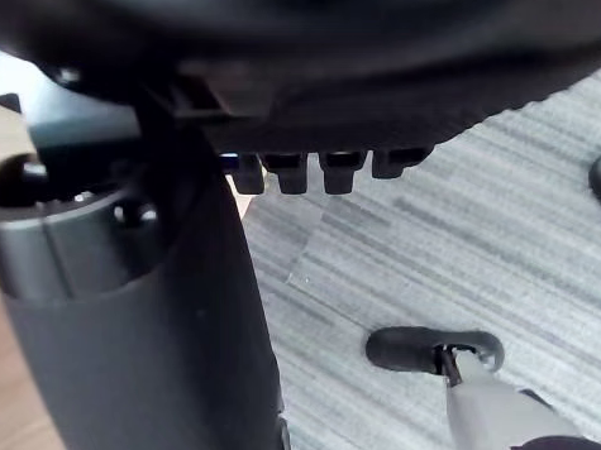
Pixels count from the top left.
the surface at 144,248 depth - 5 cm
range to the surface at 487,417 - 33 cm
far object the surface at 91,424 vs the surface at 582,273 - The surface at 582,273
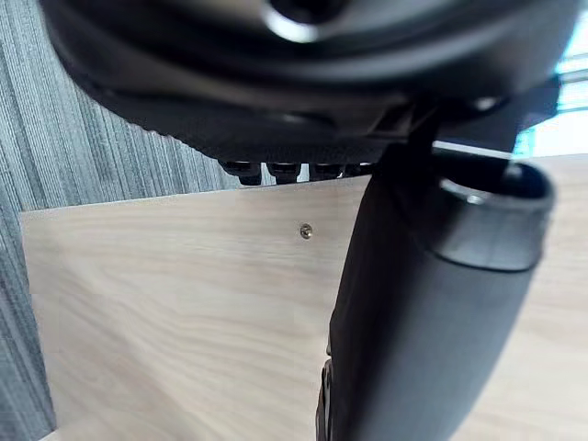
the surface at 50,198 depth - 52 cm
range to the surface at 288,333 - 19 cm
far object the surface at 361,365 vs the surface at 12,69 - The surface at 12,69
